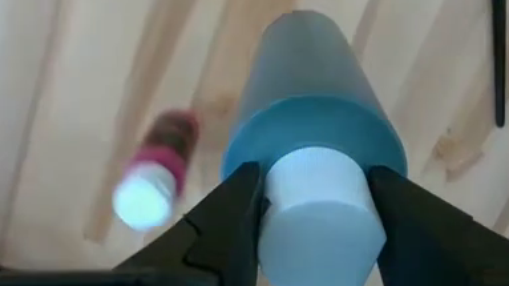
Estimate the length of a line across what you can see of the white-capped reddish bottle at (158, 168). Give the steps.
Real size ≈ 3.1 cm
Edges: (133, 156), (183, 181)
Size in the image = √((183 - 133)² + (181 - 156)²) = 56 px
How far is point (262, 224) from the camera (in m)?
0.088
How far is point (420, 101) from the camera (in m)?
0.305
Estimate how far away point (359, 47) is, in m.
0.290
